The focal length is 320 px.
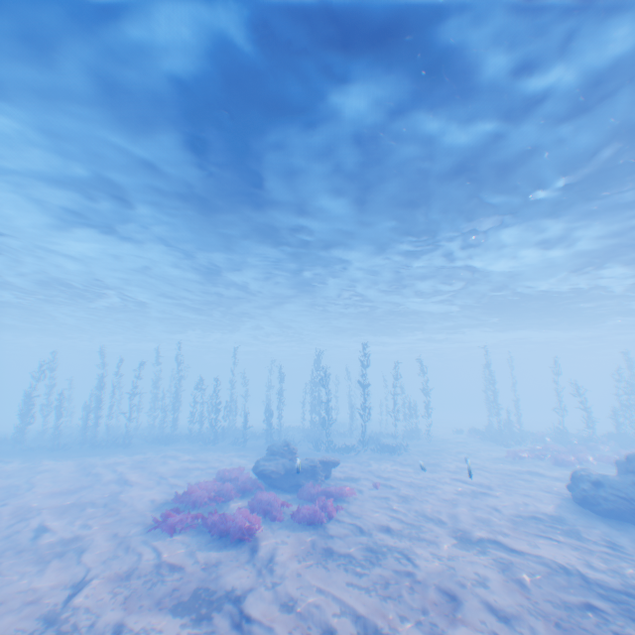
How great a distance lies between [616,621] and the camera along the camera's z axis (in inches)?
246

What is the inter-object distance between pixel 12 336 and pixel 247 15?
6772 cm

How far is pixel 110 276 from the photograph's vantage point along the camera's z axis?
2405 cm

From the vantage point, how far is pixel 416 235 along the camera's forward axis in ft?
57.3

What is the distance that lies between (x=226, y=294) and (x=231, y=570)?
22.9 meters

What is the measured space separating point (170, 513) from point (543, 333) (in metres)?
53.5

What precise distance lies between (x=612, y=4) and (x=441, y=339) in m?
49.8

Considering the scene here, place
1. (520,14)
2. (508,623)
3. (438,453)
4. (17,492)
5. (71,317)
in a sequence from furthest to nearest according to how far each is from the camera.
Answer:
(71,317) → (438,453) → (17,492) → (520,14) → (508,623)

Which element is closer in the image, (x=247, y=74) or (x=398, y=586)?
(x=398, y=586)

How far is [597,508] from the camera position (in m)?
11.5

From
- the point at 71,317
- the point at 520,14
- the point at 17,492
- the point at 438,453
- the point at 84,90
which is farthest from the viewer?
the point at 71,317

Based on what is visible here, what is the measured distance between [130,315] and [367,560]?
3696cm

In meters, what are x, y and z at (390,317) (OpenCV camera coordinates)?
(8.49, -0.06, 36.97)

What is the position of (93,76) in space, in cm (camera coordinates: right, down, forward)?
(-611, -657, 866)

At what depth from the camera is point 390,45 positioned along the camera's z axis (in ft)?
25.7

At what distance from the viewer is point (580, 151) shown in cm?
1126

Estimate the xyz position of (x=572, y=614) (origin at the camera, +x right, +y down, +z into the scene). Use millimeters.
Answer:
(5180, 6025, 6438)

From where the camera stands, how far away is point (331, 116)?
988 cm

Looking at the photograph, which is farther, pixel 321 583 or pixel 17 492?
pixel 17 492

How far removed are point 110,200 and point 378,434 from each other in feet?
89.2

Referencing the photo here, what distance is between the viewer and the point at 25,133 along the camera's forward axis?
10602 mm

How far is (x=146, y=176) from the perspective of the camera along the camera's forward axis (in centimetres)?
1270

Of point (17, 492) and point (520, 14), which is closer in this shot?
point (520, 14)
